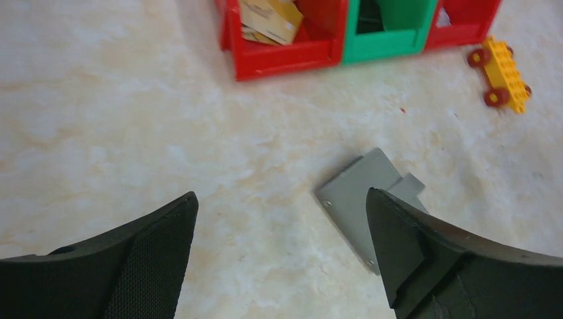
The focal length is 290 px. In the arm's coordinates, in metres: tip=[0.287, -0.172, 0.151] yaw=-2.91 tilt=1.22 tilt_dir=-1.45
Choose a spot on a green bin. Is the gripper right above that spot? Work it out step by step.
Green bin: pixel (398, 39)
Spot straight below the gripper: (246, 224)
Offset right in the image ~ 0.160 m
Offset up in the image ~ 0.212 m
Image right, in the arm's axes = (cos(yaw), sin(yaw)) = (cos(-2.91), sin(-2.91)) = (-0.973, -0.230)
Image up, in the arm's axes = (-sin(yaw), cos(yaw)) = (0.230, -0.973)
Move = offset right * image right + offset up * image up = 0.160 * (-0.973, -0.230) + 0.212 * (0.230, -0.973) = (-0.107, -0.243) m
Target = tip + move = (0.287, -0.172) + (-0.107, -0.243) = (0.180, -0.415) m
Length of the move = sqrt((-0.107)**2 + (-0.243)**2) = 0.266 m
Lined up (within 0.02 m)? 0.266 >= 0.02, so no
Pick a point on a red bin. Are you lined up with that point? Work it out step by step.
Red bin: pixel (261, 60)
Spot straight below the gripper: (246, 224)
Offset right in the image ~ 0.000 m
Offset up in the image ~ 0.151 m
Image right, in the arm's axes = (cos(yaw), sin(yaw)) = (cos(-2.91), sin(-2.91)) = (-0.973, -0.230)
Image up, in the arm's axes = (-sin(yaw), cos(yaw)) = (0.230, -0.973)
Move = offset right * image right + offset up * image up = 0.000 * (-0.973, -0.230) + 0.151 * (0.230, -0.973) = (0.035, -0.147) m
Target = tip + move = (0.287, -0.172) + (0.035, -0.147) = (0.322, -0.319) m
Length of the move = sqrt(0.035**2 + (-0.147)**2) = 0.151 m
Lined up (within 0.02 m)? 0.151 >= 0.02, so no
